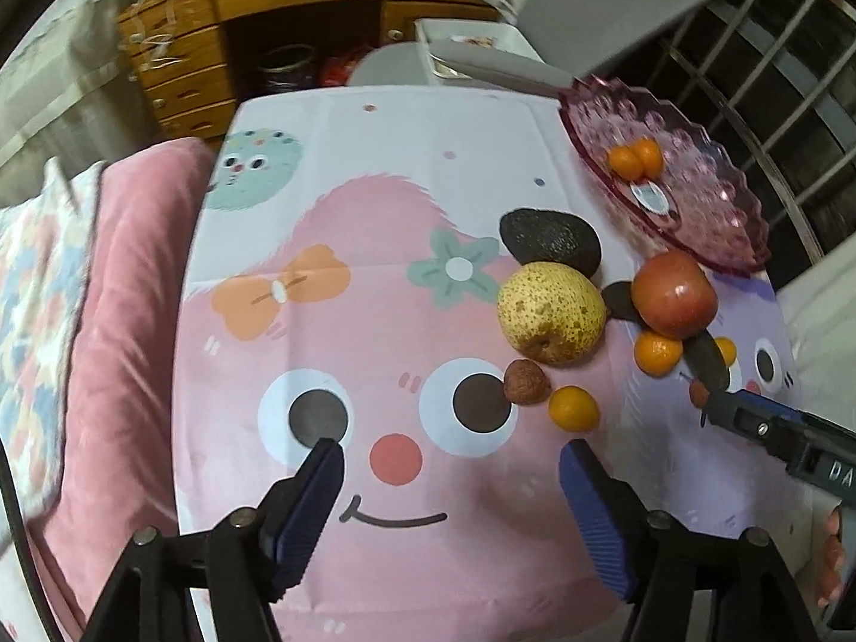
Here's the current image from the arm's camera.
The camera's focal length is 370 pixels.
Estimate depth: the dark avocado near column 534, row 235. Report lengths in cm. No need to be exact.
Approximately 25 cm.

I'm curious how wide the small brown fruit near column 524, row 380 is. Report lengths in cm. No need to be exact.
I'd say 3 cm.

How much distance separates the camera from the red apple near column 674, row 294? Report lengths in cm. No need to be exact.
Looks like 21 cm.

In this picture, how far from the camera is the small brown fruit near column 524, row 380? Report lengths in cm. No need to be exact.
Roughly 23 cm.

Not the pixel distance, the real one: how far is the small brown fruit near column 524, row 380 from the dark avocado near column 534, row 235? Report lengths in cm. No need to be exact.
Roughly 10 cm in a straight line.

